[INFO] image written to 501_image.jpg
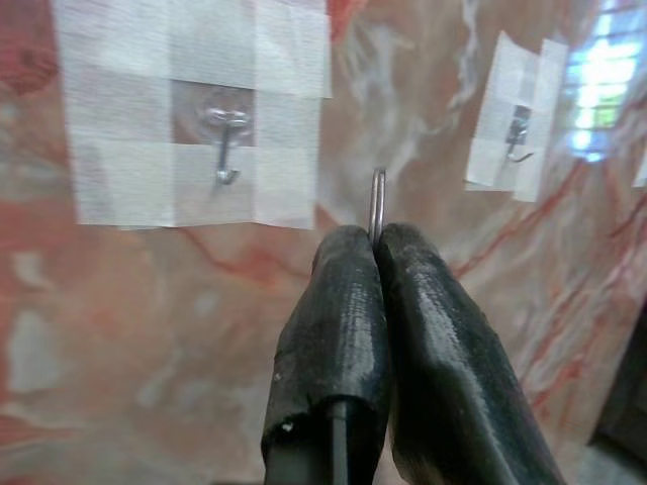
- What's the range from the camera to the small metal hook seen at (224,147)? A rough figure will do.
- In this image, the depth of the small metal hook seen at (224,147) is roughly 173mm.
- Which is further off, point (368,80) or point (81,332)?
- From the camera's viewpoint, the farther of point (368,80) and point (81,332) is point (368,80).
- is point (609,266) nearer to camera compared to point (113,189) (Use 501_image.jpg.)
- no
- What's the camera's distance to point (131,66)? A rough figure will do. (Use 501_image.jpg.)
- The depth of point (131,66) is 144mm.
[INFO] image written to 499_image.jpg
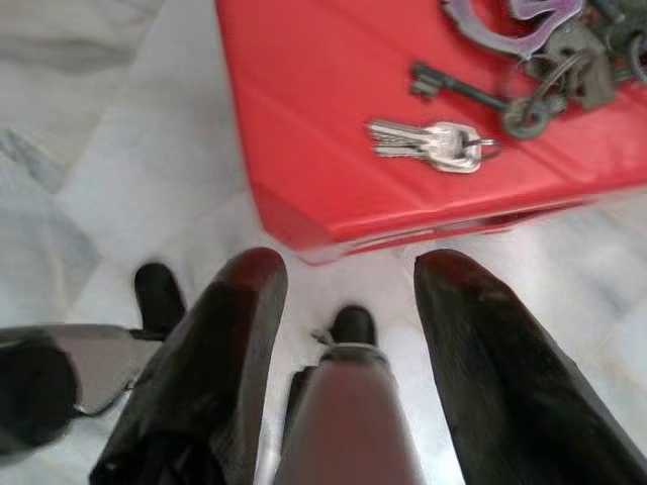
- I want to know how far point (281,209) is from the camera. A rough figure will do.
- Point (281,209) sits 207mm from the camera.
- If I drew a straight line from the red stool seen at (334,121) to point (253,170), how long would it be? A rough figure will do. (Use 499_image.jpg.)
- Measured point to point, the red stool seen at (334,121) and point (253,170) are 46mm apart.
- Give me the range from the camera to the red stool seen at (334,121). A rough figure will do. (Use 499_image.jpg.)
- Seen from the camera, the red stool seen at (334,121) lies at a depth of 196mm.
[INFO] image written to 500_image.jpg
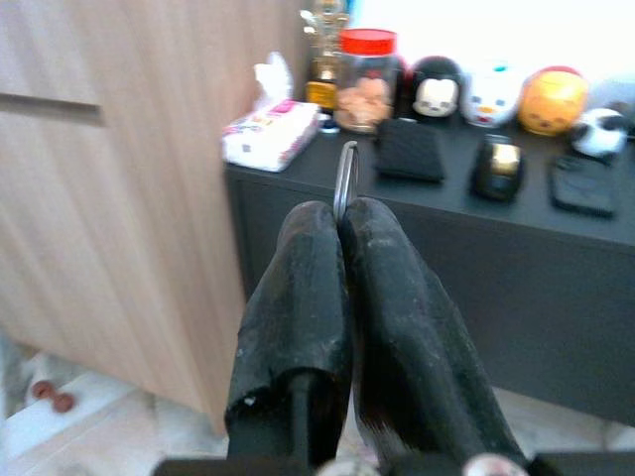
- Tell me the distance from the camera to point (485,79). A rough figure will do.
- From where the picture was taken, point (485,79) is about 722mm away.
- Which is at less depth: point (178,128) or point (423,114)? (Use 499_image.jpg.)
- Comparing point (178,128) with point (423,114), the nearer to the camera is point (423,114).
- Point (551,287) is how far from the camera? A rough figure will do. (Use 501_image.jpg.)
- The distance between the camera and point (551,287) comes out to 433mm.
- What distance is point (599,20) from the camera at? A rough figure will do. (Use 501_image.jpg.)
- Looking through the camera, point (599,20) is about 319mm away.
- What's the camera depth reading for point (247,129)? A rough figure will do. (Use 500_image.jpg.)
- Point (247,129) sits 597mm from the camera.
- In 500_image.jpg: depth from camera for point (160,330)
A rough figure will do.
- The camera sees point (160,330) at a depth of 657mm.
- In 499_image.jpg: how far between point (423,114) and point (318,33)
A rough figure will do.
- distance from point (423,114) to point (318,33) is roughly 63mm
